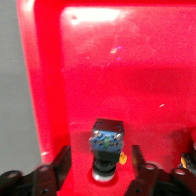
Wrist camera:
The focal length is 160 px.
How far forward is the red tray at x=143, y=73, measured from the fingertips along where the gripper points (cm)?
1.1 centimeters

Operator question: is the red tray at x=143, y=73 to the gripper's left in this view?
no

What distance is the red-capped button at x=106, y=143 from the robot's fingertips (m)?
0.017 meters

